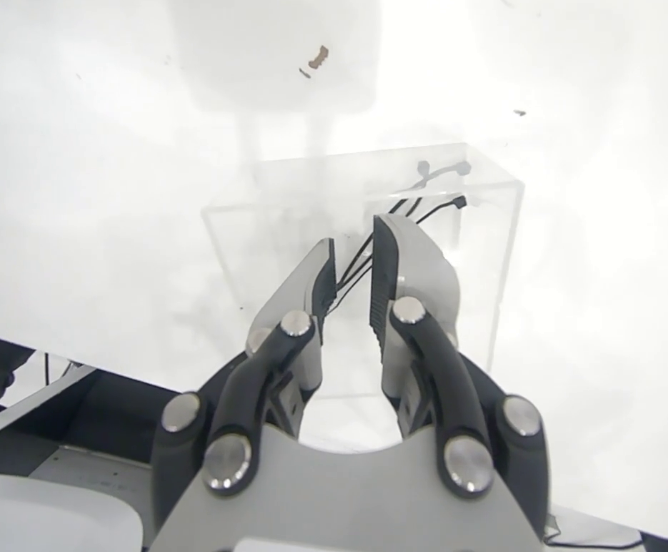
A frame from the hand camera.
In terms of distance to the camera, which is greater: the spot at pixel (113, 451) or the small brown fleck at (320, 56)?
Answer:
The spot at pixel (113, 451), it's more distant.
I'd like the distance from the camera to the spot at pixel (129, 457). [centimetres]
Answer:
Its depth is about 51.4 centimetres.
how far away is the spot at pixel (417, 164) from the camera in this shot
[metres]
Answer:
That's 0.121 metres.
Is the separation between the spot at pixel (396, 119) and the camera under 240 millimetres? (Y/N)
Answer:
Y
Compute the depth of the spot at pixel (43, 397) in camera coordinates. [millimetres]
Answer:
The depth is 396 millimetres.
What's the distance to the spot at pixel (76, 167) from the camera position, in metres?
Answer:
I'd estimate 0.131 metres.
